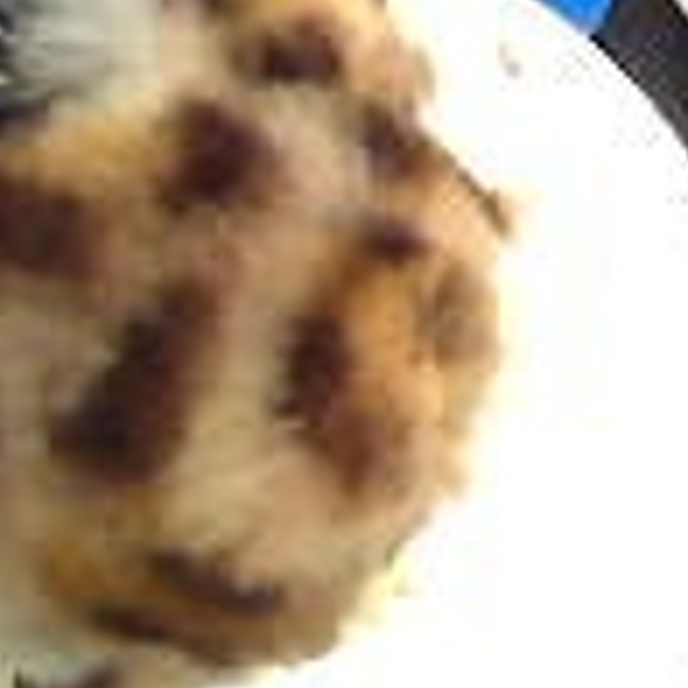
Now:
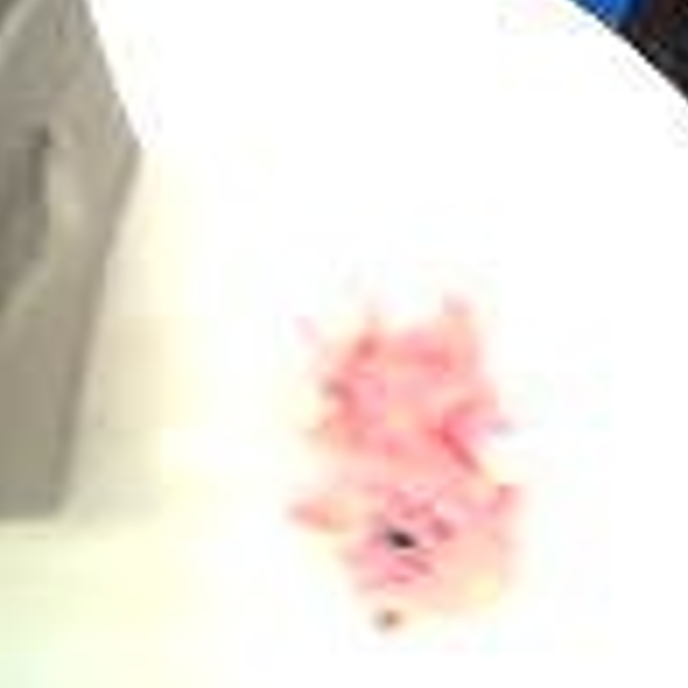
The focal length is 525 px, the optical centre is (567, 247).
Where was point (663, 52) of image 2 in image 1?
[640, 45]
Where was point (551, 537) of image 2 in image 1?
[529, 363]
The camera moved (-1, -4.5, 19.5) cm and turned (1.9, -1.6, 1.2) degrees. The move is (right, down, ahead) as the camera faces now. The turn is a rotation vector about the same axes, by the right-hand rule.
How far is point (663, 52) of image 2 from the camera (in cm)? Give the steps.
Match in image 1: (640, 45)
Lens distortion: too large to triangulate
Estimated depth ≈ 181.9 cm
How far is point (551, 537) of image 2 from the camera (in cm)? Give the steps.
Match in image 1: (529, 363)
Lens distortion: too large to triangulate
Estimated depth ≈ 28.4 cm
